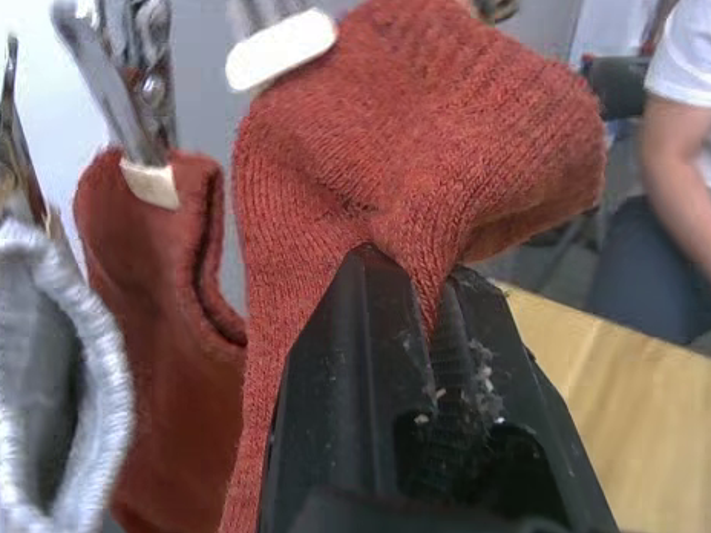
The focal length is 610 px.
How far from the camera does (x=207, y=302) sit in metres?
0.153

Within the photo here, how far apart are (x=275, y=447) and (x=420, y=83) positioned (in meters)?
0.065

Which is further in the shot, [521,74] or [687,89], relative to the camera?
[687,89]

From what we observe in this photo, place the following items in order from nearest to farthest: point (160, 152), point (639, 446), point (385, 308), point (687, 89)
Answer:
point (385, 308), point (160, 152), point (639, 446), point (687, 89)

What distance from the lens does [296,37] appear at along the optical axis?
111mm

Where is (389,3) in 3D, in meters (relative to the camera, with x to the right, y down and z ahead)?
(0.006, -0.049, 0.110)

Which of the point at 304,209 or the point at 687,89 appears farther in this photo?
the point at 687,89

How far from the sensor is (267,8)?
0.115m

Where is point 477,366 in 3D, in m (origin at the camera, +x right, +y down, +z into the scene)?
(0.014, 0.011, 0.069)

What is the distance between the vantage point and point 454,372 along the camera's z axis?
69mm

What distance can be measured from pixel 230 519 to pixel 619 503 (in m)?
0.304

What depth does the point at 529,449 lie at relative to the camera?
0.062m

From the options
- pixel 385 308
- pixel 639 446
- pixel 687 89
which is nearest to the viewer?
pixel 385 308

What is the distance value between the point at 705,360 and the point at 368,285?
0.418 meters

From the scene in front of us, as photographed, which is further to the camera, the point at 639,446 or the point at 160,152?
the point at 639,446

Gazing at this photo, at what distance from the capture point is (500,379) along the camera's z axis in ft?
0.224

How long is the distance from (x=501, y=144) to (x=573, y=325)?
16.21 inches

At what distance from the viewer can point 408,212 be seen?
88 mm

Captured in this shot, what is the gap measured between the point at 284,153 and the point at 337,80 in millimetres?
17

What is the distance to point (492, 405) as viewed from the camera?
0.065 m

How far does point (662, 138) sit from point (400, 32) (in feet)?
2.837

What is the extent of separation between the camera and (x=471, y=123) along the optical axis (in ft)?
0.293

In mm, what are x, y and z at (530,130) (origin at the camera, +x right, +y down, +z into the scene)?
(25, -19, 86)
